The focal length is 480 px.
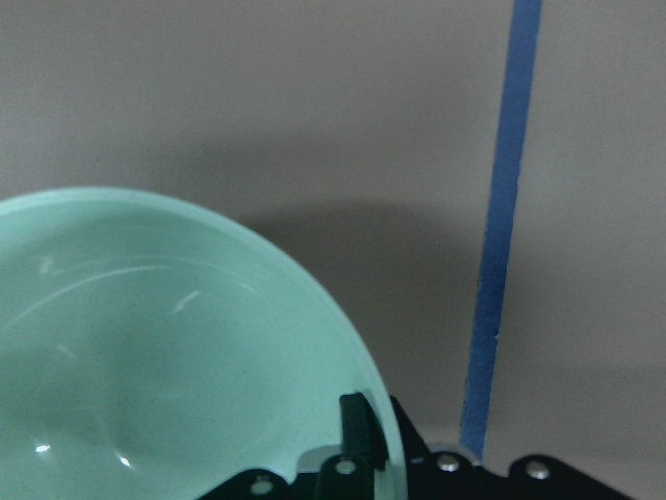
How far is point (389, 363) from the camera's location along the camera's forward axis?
0.186 metres

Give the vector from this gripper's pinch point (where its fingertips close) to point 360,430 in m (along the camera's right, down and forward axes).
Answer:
(-0.006, -0.008, -0.027)

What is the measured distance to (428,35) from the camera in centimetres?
16.9

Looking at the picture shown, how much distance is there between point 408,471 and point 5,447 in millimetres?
152

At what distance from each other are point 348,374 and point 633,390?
10.9 cm

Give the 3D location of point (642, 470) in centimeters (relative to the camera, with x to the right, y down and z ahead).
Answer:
(12.0, 8.5, 18.8)

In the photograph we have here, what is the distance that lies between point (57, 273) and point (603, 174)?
0.198 metres

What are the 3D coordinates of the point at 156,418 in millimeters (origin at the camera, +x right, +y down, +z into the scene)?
(-68, 64, 185)

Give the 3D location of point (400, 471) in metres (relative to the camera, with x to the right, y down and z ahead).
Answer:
(0.015, 0.052, 0.114)

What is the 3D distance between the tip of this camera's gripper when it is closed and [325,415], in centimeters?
2.6

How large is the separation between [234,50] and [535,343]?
0.506 ft

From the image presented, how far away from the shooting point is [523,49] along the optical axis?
0.169m

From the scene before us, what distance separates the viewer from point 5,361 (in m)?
0.174

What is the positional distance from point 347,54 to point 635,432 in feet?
0.589

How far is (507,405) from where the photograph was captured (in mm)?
186

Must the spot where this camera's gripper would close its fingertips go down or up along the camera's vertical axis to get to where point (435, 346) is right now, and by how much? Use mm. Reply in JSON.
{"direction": "up", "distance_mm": 21}

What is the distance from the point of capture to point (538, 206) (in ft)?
0.576

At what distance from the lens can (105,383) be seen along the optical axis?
183mm

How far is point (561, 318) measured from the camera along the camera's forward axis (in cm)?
18.1

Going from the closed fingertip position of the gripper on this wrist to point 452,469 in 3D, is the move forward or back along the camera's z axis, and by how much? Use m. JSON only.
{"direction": "back", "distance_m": 0.049}

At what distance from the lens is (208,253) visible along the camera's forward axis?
0.574ft

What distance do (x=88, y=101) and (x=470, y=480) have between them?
17.4 centimetres
